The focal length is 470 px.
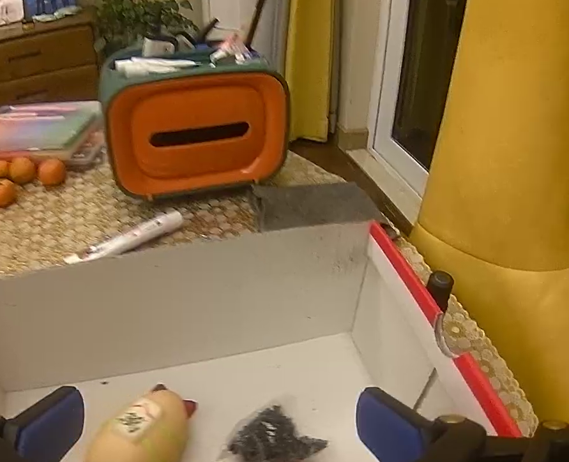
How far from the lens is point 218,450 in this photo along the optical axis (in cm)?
27.8

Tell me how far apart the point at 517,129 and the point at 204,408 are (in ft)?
1.152

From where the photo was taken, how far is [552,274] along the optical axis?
16.06 inches

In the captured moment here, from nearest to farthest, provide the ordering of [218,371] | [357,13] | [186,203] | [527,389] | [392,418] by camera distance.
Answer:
[392,418] < [218,371] < [527,389] < [186,203] < [357,13]

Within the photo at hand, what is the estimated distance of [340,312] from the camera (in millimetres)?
350

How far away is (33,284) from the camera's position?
0.822ft

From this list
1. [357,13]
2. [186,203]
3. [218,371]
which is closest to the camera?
[218,371]

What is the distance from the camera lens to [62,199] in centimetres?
50.9

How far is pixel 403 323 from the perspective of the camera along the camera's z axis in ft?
0.922

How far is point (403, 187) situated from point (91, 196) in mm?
1181

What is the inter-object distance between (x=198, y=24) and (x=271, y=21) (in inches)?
12.36

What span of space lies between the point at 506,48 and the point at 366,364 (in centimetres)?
29.7

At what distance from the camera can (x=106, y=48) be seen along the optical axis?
148.0cm

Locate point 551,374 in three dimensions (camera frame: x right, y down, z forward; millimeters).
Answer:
(258, 126, 386)

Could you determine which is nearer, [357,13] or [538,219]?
[538,219]

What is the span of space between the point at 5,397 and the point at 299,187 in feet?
1.189

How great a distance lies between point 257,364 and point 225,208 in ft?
0.690

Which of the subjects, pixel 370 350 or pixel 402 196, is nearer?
pixel 370 350

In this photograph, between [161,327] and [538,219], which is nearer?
[161,327]

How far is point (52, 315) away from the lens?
26.7 cm

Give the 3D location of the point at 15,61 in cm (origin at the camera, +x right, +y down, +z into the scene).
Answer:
(-90.1, -61.7, 138.4)

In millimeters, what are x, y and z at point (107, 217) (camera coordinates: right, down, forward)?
(-187, -16, 482)

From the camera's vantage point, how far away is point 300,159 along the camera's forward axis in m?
0.606
